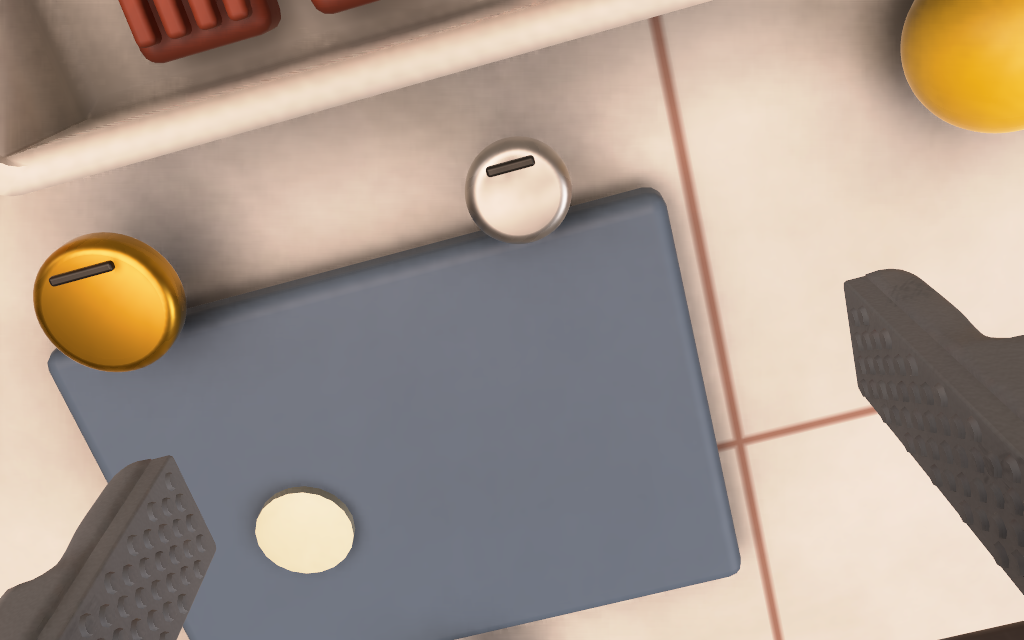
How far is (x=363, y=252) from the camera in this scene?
0.32 m

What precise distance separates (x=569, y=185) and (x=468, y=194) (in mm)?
30

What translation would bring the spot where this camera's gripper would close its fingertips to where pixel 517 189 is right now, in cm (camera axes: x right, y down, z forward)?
(0.1, -5.5, 11.9)

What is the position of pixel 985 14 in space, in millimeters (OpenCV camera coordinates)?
(129, -83, 251)

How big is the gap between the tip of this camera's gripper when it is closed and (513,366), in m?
0.17

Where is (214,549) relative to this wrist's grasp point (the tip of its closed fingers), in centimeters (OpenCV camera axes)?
(-5.1, 2.3, 0.7)

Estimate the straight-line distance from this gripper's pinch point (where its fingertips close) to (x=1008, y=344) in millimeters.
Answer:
73

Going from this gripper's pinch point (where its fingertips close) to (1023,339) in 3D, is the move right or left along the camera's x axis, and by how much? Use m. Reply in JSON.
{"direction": "right", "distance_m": 0.063}

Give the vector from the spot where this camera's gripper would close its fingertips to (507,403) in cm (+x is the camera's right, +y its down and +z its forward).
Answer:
(-0.2, 1.3, 17.4)

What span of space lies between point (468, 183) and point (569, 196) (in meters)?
0.03

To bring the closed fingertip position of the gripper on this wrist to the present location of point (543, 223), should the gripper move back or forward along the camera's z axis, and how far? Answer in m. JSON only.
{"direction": "forward", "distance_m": 0.123}

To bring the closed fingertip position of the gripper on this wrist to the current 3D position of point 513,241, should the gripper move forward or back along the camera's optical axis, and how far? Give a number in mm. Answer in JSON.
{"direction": "forward", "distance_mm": 126}

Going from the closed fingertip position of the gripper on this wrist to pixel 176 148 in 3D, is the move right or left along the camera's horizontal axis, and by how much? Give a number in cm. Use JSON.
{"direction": "left", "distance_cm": 8.7}

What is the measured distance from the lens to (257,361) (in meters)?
0.32

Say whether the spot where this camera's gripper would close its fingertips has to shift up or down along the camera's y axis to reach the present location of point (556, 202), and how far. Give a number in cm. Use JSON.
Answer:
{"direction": "up", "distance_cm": 5.1}

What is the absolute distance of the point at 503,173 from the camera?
0.27 metres

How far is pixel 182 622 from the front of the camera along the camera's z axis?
0.466ft

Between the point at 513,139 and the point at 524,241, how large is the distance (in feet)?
0.10

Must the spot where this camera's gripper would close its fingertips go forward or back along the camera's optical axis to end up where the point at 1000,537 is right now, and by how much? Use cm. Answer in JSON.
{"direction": "back", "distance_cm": 4.7}

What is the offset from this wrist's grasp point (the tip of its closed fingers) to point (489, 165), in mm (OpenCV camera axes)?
(-7, -61, 116)
